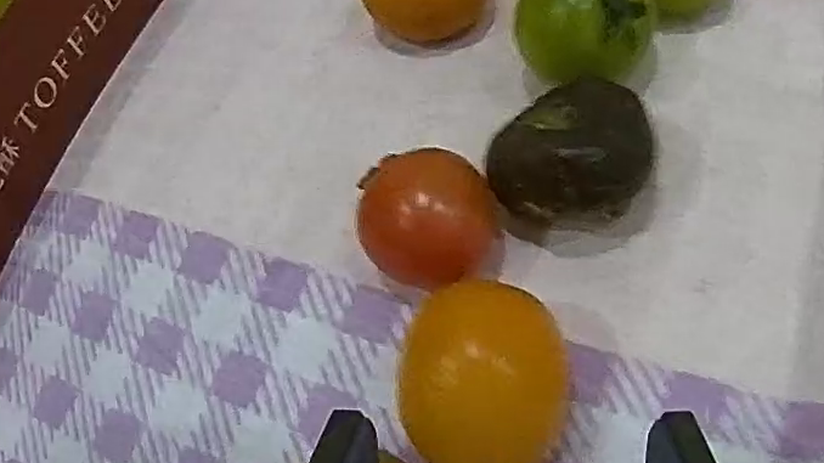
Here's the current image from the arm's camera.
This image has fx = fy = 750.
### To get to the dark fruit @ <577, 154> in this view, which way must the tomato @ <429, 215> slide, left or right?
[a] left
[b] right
b

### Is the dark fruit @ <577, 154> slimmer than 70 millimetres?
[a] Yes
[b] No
a

